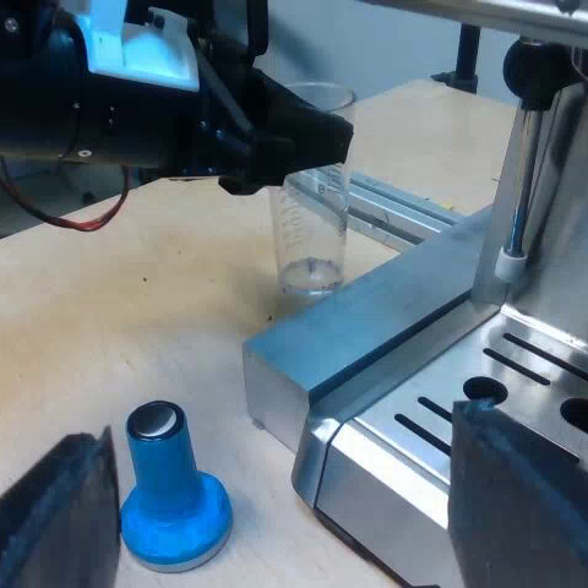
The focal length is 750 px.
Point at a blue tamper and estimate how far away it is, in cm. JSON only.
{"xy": [172, 490], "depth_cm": 31.9}
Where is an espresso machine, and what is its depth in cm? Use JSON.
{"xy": [550, 368], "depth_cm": 34.0}
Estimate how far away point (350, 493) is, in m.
0.316
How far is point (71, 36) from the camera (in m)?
0.302
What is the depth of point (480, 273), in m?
0.382
